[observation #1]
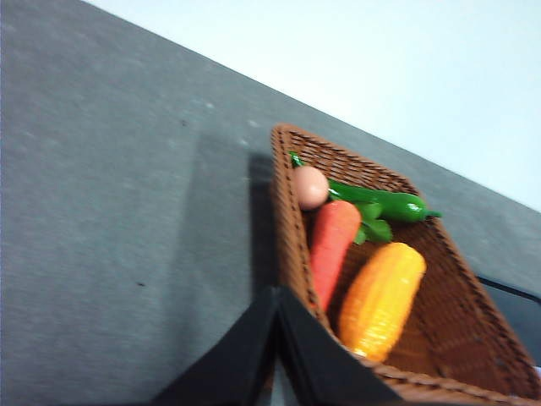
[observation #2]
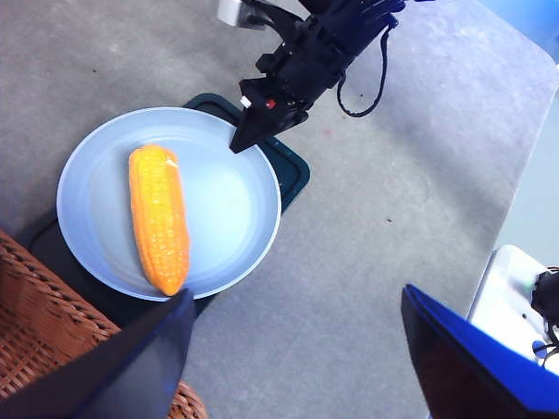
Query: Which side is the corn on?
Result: left
